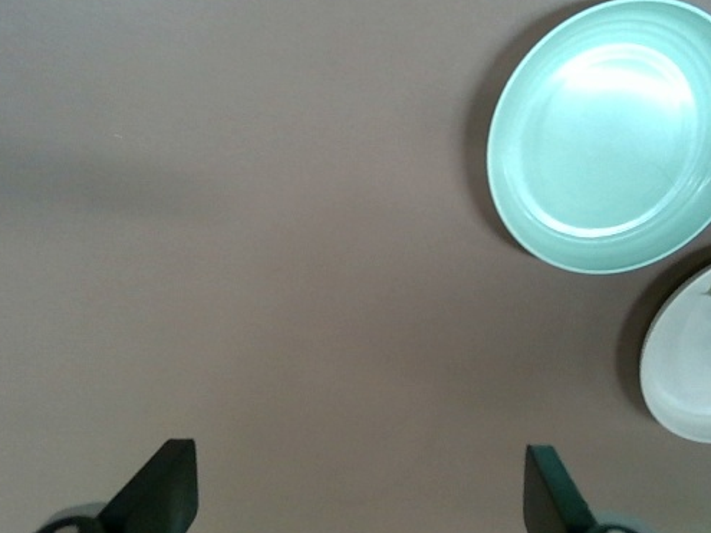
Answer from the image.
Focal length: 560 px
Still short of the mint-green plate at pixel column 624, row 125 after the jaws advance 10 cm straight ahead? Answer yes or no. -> yes
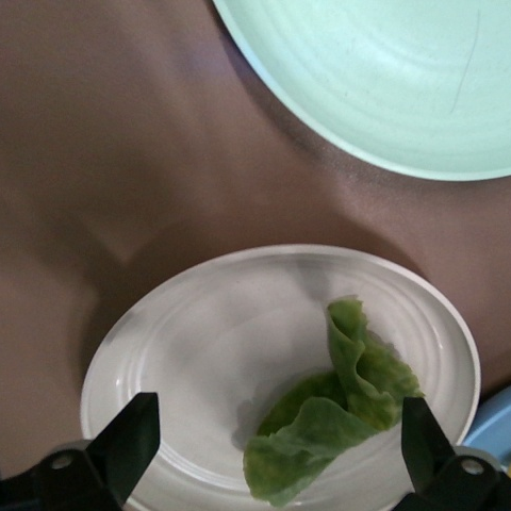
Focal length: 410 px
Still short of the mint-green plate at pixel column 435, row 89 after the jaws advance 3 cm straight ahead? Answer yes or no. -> no
